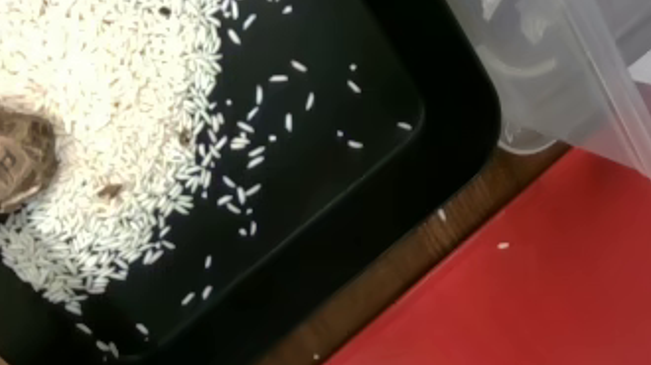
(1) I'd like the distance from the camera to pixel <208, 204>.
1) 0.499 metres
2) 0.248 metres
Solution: 2
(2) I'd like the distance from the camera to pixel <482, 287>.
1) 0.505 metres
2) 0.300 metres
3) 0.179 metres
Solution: 2
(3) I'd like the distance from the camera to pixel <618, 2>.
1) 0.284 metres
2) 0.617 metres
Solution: 1
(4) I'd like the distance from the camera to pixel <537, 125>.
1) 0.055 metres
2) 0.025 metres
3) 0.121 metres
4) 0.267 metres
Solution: 4
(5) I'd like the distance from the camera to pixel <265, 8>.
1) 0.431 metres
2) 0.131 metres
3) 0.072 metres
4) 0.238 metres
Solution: 4
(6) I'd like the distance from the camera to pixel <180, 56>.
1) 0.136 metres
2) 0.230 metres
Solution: 2
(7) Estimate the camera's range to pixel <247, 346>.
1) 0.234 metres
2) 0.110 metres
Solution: 1
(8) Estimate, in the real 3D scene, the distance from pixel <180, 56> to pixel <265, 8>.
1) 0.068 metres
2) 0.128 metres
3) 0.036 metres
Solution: 3
